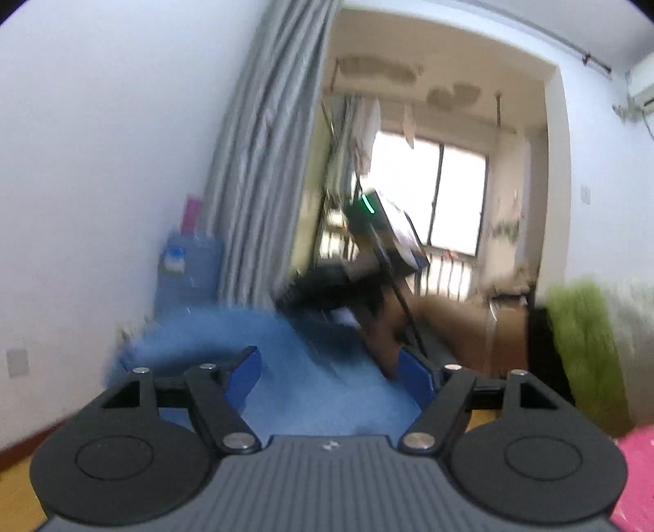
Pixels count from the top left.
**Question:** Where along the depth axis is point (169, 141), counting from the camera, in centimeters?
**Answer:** It's about 114.7 cm away.

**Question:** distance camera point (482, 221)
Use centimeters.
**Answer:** 301.9 cm, roughly.

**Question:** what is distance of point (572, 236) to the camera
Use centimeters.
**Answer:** Looks like 126.4 cm.

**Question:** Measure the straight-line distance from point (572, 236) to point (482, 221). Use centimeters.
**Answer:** Estimated: 183.9 cm.

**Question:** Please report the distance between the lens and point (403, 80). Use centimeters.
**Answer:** 257.4 cm or so.

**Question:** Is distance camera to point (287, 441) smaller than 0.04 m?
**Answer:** Nope.

